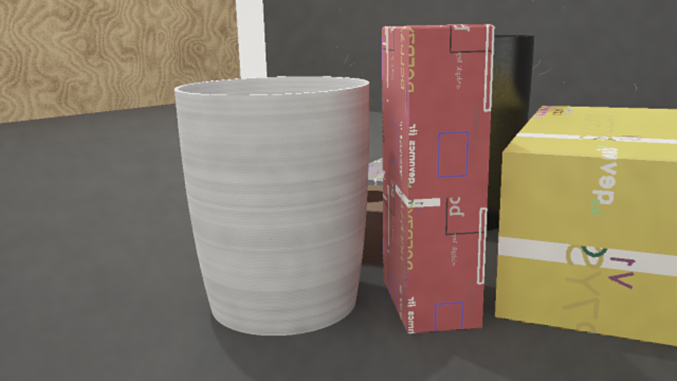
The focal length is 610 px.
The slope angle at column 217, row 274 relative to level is 83°.
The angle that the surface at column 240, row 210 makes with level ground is 87°.
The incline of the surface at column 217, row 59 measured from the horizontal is 90°.
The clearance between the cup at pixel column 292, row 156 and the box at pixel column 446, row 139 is 0.009 m.
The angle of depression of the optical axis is 15°.
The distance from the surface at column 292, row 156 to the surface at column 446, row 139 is 0.060 m.
